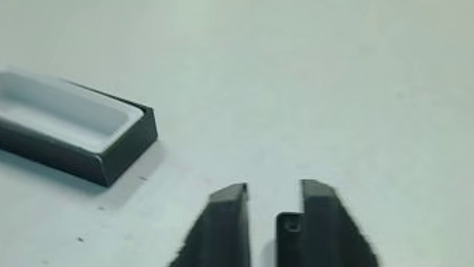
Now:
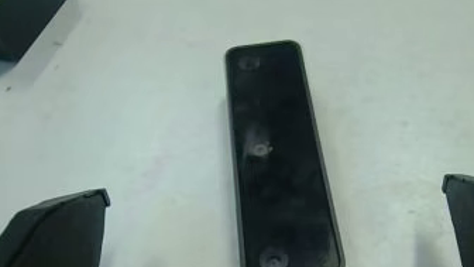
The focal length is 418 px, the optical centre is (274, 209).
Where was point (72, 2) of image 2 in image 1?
[157, 146]
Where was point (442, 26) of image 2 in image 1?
[436, 215]
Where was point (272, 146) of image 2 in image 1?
out of view
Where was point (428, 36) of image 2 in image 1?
[425, 221]
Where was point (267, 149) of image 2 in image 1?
out of view
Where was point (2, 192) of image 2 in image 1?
out of view
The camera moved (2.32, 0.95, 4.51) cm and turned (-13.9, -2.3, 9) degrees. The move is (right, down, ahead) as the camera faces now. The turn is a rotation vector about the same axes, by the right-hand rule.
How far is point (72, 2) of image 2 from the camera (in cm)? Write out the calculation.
In image 1: (157, 146)
Lens distortion: small
With the camera's turn undone = (157, 146) rotated by (13.9, 2.3, -9) degrees = (151, 57)
Parallax in x = 151 − 72 = 79 px
Pixels from centre = 151 − 274 = -123 px
Depth = (focal length × move right − pixels from centre × move ahead) ÷ parallax = (418 × 2.32 − (-123) × 4.51) ÷ 79 = (969.76 − (-554.73)) ÷ 79 = 1524.49 ÷ 79 = 19.3 cm
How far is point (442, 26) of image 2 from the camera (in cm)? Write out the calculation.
In image 1: (436, 215)
Lens distortion: small
With the camera's turn undone = (436, 215) rotated by (13.9, 2.3, -9) degrees = (452, 83)
Parallax in y = 83 − 26 = 57 px
Pixels from centre = 83 − 209 = -126 px
Depth = (focal length × move down − pixels from centre × move ahead) ÷ parallax = (418 × 0.95 − (-126) × 4.51) ÷ 57 = (397.1 − (-568.26)) ÷ 57 = 965.36 ÷ 57 = 16.9 cm
